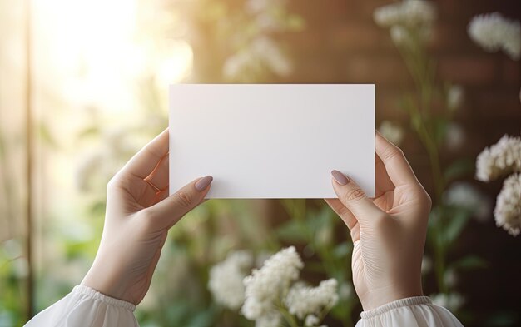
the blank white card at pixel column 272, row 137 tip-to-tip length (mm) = 184
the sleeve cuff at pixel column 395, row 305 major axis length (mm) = 60
